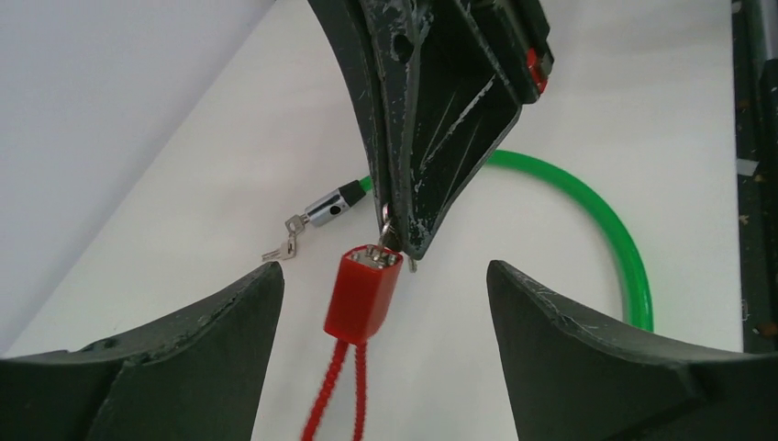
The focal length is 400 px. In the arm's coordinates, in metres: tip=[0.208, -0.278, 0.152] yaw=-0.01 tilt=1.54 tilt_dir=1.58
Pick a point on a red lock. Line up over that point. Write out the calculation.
Red lock: pixel (371, 264)
Where the gripper would land: (476, 371)
Error right in the image ≈ -0.003 m
Error up in the image ≈ -0.002 m
Image right, in the arm's axes = (cos(yaw), sin(yaw)) = (cos(-0.01), sin(-0.01)) = (1.000, -0.010)
Image up, in the arm's axes = (-sin(yaw), cos(yaw)) = (0.010, 1.000)
Move = error right × image right + error up × image up = -0.003 × (1.000, -0.010) + (-0.002) × (0.010, 1.000) = (-0.003, -0.002) m
Goal = tip + move = (0.208, -0.278) + (-0.003, -0.002) = (0.205, -0.280) m
Distance to move = √((-0.003)² + (-0.002)²) = 0.004 m
Lined up already (within 0.02 m)? 0.004 < 0.02, so yes
